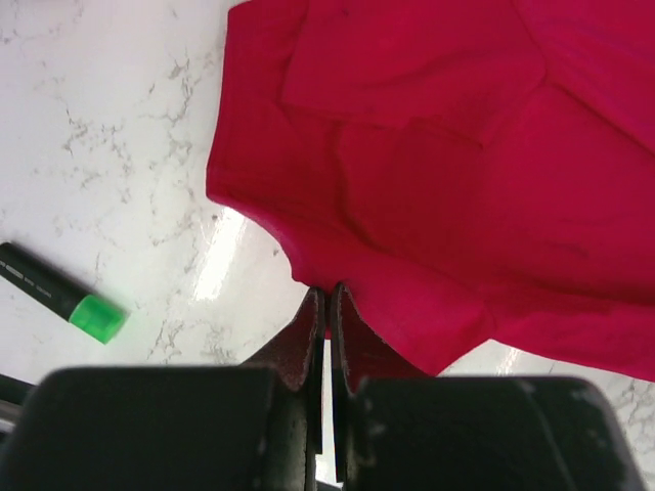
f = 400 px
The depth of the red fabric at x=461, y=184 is 30.6 centimetres.
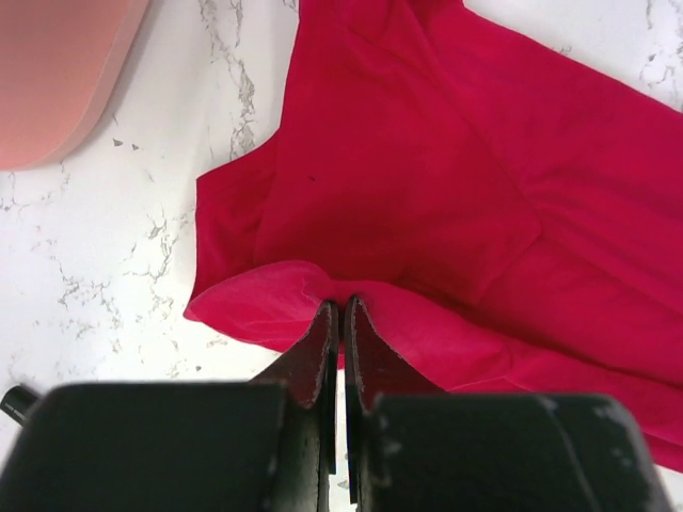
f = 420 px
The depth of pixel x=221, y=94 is 28.0 centimetres.
